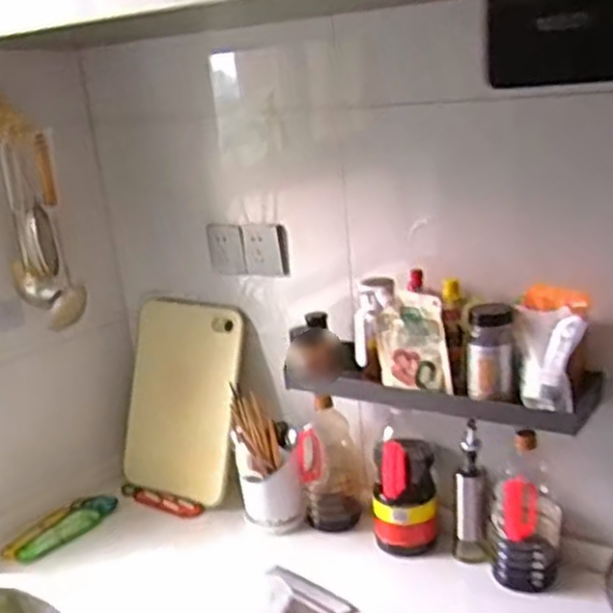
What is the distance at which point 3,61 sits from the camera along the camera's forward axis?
1448mm

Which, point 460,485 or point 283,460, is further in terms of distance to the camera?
point 283,460

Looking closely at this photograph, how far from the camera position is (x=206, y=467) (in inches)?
60.78

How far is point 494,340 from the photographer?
1116mm

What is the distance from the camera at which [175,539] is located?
4.648 feet

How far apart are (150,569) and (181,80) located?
1011mm

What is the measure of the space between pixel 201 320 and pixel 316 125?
81.5 cm

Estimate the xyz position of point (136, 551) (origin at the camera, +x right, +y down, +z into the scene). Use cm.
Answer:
(-31.5, 45.4, 139.9)

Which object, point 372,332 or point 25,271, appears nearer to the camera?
point 372,332

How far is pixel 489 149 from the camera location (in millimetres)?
1797

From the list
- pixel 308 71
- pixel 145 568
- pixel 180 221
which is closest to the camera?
pixel 145 568

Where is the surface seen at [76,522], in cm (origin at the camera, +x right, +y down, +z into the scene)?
(-43.3, 40.9, 143.7)

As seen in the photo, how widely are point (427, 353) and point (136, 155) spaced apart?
2.869ft

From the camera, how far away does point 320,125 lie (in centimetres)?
210.4

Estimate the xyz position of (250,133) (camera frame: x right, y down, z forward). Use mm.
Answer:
(-145, -450, 2108)

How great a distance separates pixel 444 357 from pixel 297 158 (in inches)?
46.51

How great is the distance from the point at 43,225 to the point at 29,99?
0.264 meters

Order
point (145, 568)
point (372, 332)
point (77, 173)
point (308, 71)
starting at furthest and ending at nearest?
1. point (308, 71)
2. point (77, 173)
3. point (145, 568)
4. point (372, 332)

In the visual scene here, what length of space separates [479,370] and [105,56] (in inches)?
38.72

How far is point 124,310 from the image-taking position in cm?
173.3

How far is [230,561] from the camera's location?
1333 millimetres

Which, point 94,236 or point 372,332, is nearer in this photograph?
point 372,332

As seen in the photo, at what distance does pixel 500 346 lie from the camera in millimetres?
1075
